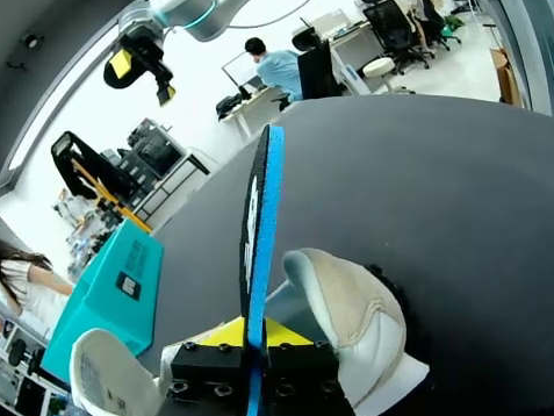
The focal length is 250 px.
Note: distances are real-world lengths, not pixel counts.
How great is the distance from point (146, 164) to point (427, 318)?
9.080 ft

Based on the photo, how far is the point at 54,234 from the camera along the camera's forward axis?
2475 millimetres

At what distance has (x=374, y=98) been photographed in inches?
19.18

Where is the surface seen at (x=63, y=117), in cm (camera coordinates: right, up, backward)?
(-271.6, 125.8, -212.3)

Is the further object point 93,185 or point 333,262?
point 93,185

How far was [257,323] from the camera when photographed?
90 mm

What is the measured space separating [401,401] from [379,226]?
173 mm

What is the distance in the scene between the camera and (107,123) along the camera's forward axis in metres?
2.380

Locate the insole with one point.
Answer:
(260, 203)

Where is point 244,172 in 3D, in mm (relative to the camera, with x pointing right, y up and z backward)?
(-85, 95, -646)

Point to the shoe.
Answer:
(355, 312)

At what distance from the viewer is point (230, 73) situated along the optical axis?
2.649m

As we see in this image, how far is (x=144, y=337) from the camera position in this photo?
329 mm

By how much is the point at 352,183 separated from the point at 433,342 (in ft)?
0.767

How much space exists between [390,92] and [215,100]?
1.996 m

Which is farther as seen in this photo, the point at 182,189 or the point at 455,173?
the point at 182,189

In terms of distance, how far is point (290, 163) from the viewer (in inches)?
19.71

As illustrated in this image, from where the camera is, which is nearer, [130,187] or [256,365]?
[256,365]

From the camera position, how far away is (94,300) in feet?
0.950
